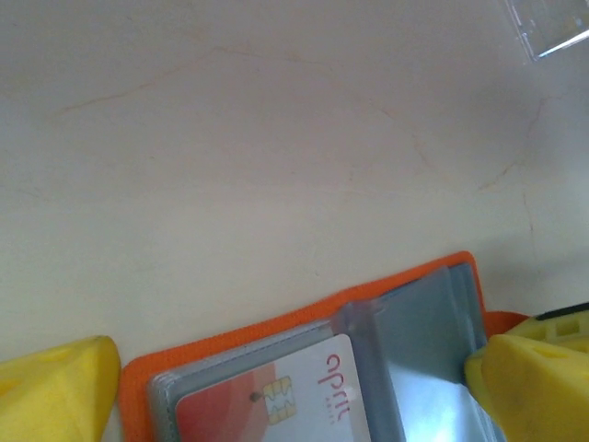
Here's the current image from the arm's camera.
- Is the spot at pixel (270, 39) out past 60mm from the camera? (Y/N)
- Y
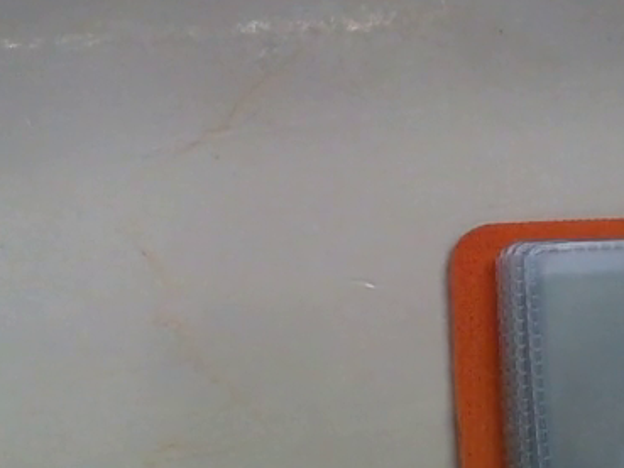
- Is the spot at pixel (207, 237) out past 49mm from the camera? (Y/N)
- Y
